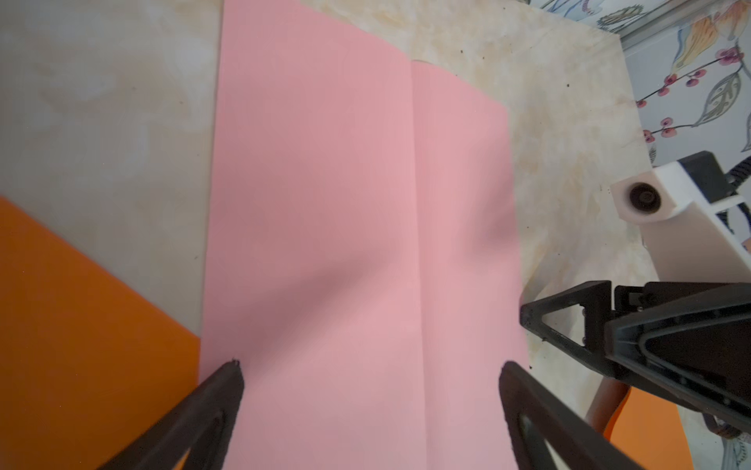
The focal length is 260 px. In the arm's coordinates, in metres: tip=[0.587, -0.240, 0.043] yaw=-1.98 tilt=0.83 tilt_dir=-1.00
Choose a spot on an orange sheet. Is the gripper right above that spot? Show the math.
Orange sheet: pixel (100, 359)
Going straight down, the gripper lands at: (340, 359)
Error right in the image ≈ -0.080 m
Error up in the image ≈ 0.010 m
Image right, in the arm's axes = (cos(yaw), sin(yaw)) = (cos(-1.98), sin(-1.98)) = (-0.398, -0.917)
Image up, in the arm's axes = (-sin(yaw), cos(yaw)) = (0.917, -0.398)
Move = error right × image right + error up × image up = -0.080 × (-0.398, -0.917) + 0.010 × (0.917, -0.398) = (0.041, 0.069) m
Target = tip + move = (0.587, -0.240) + (0.041, 0.069) = (0.628, -0.171) m
Distance to move = √(0.041² + 0.069²) = 0.080 m
Lined up (within 0.02 m)? 0.080 ≥ 0.02, so no
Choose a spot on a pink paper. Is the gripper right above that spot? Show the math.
Pink paper: pixel (342, 292)
Going straight down, the gripper lands at: (340, 359)
Error right in the image ≈ 0.000 m
Error up in the image ≈ 0.027 m
Image right, in the arm's axes = (cos(yaw), sin(yaw)) = (cos(-1.98), sin(-1.98)) = (-0.398, -0.917)
Image up, in the arm's axes = (-sin(yaw), cos(yaw)) = (0.917, -0.398)
Move = error right × image right + error up × image up = 0.000 × (-0.398, -0.917) + 0.027 × (0.917, -0.398) = (0.025, -0.011) m
Target = tip + move = (0.587, -0.240) + (0.025, -0.011) = (0.612, -0.251) m
Distance to move = √(0.025² + (-0.011)²) = 0.027 m
Lined up (within 0.02 m)? 0.027 ≥ 0.02, so no
